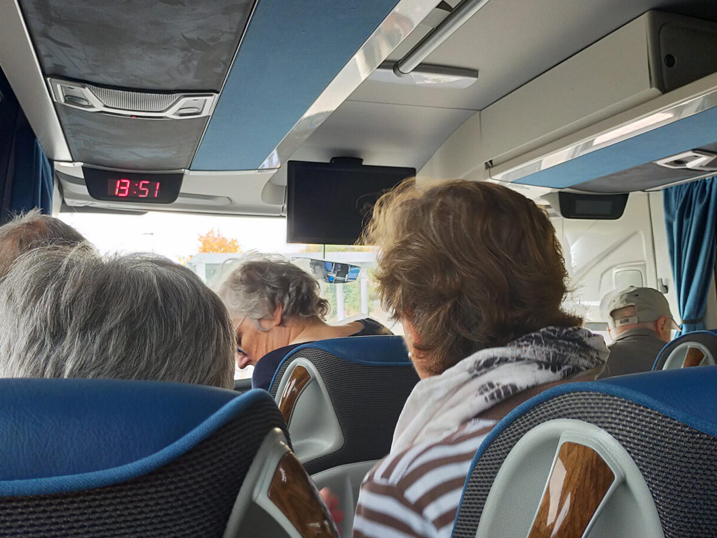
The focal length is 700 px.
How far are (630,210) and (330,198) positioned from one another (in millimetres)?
2764

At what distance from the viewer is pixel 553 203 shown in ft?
19.2

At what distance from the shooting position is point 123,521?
518 mm

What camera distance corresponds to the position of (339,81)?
3040 mm

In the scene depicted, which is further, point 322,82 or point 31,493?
point 322,82

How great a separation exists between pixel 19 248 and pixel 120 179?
8.04ft

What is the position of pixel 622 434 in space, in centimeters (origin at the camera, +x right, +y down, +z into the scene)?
(22, 14, 57)

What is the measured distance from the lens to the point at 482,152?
4.79 meters

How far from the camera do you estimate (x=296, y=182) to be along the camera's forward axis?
17.1ft

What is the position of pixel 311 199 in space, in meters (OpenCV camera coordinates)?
(-0.35, -0.50, 5.22)

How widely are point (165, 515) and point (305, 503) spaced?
0.39 ft

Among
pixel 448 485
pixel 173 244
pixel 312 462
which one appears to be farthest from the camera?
pixel 173 244

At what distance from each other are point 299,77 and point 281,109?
0.45 m

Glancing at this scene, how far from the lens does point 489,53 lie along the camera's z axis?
3.82 m

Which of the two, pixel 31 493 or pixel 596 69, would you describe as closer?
pixel 31 493

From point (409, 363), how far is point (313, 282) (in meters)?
1.18

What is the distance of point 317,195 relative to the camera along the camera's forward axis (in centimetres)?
524

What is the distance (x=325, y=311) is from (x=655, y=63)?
1.91 metres

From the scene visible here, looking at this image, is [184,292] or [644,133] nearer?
[184,292]

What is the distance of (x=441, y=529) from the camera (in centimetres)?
93

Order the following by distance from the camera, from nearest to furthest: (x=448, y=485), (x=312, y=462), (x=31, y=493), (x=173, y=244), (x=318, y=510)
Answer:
(x=31, y=493)
(x=318, y=510)
(x=448, y=485)
(x=312, y=462)
(x=173, y=244)

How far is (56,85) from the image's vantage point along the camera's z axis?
3065 millimetres

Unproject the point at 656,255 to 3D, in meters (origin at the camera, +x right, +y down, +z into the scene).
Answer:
(2.57, -0.11, 6.06)
